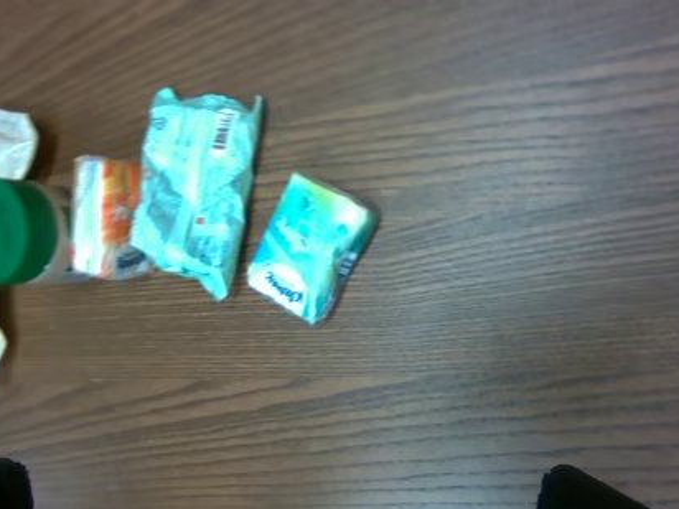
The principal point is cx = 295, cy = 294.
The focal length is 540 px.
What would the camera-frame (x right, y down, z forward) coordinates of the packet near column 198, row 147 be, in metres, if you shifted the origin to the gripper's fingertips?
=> (-0.061, -0.128, 0.246)
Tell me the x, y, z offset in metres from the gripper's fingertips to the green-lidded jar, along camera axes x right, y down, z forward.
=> (-0.170, -0.083, 0.225)
